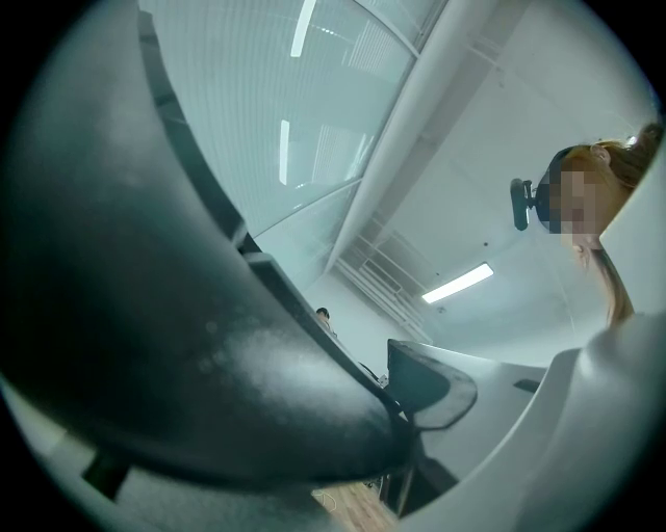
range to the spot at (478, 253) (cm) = 182
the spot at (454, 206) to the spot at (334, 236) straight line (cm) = 166
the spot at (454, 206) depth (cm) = 173
